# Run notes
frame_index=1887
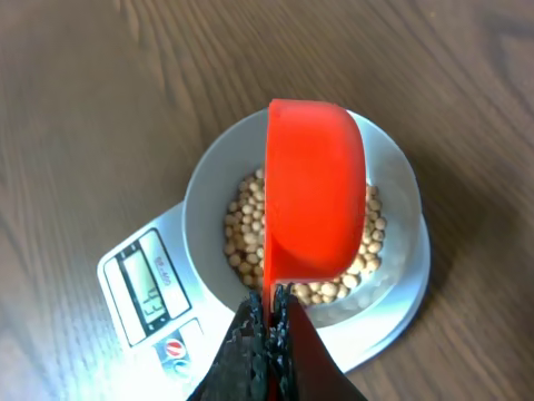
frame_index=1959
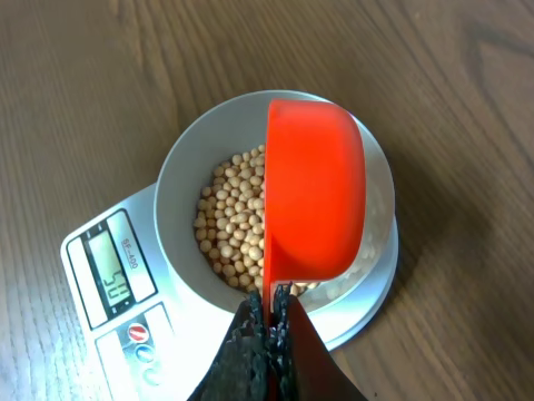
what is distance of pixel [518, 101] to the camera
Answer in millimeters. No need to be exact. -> Roughly 263 mm from the viewpoint.
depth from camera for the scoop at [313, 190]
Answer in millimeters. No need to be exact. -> About 90 mm.
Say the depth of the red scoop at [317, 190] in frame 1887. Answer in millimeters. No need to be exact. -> Close to 90 mm.
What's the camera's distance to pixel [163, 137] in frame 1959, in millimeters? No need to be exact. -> It's 295 mm away.
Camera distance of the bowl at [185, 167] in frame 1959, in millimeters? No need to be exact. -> Looks like 202 mm.
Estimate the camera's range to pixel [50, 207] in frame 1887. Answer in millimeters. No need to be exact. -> It's 322 mm away.
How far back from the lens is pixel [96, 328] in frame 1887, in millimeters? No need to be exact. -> Around 275 mm.
